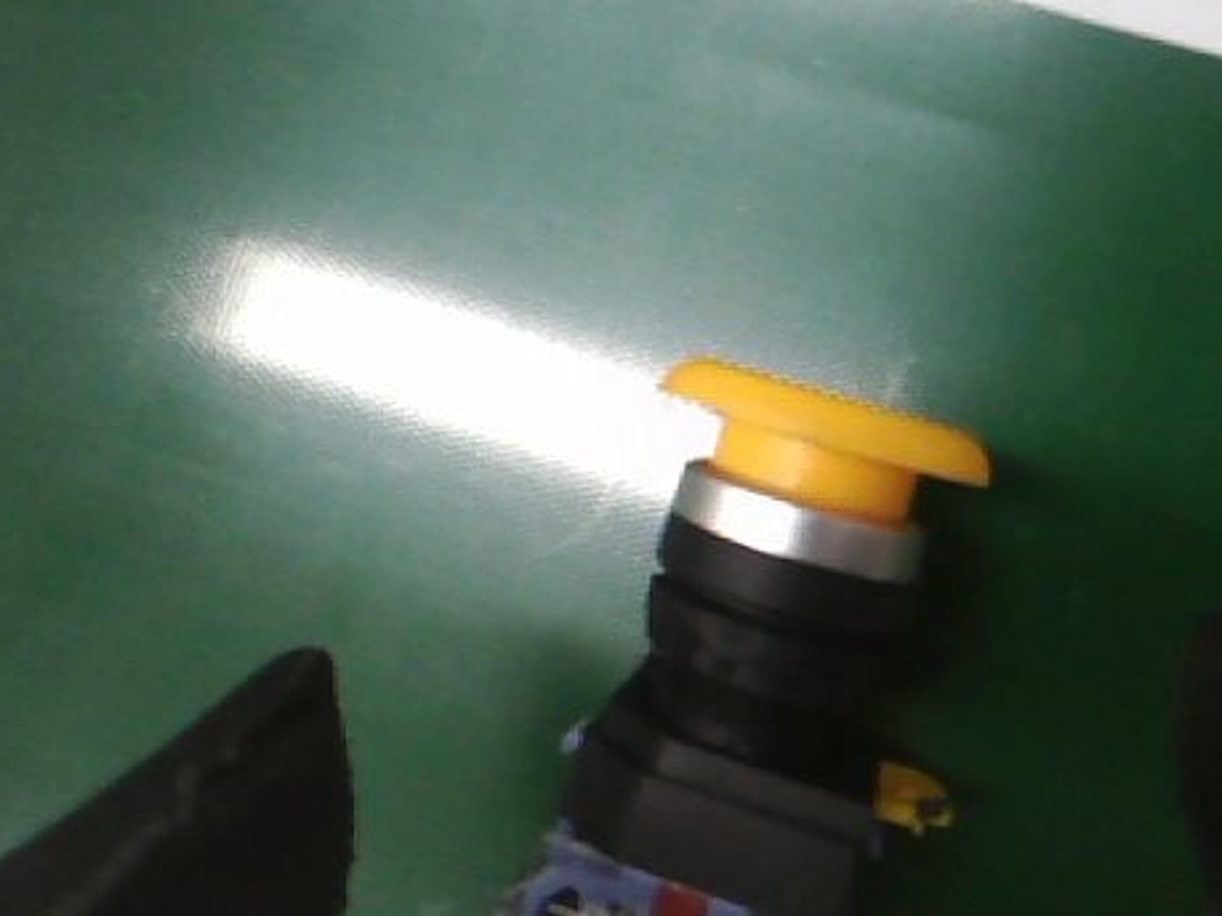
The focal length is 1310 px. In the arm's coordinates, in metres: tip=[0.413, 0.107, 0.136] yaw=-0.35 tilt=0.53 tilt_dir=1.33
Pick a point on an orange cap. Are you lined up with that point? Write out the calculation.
Orange cap: pixel (826, 435)
Spot straight below the gripper: (795, 712)
Gap right in the image: about 0.004 m
Gap up in the image: about 0.029 m
Image right, in the arm's axes = (cos(yaw), sin(yaw)) = (cos(-0.35), sin(-0.35)) = (0.939, -0.343)
Image up, in the arm's axes = (-sin(yaw), cos(yaw)) = (0.343, 0.939)
Move = gap right * image right + gap up * image up = 0.004 * (0.939, -0.343) + 0.029 * (0.343, 0.939) = (0.014, 0.026) m
New position = tip + move = (0.413, 0.107) + (0.014, 0.026) = (0.427, 0.133) m
Distance to move = sqrt(0.014^2 + 0.026^2) = 0.030 m
Lined up (within 0.02 m)? 0.030 >= 0.02, so no
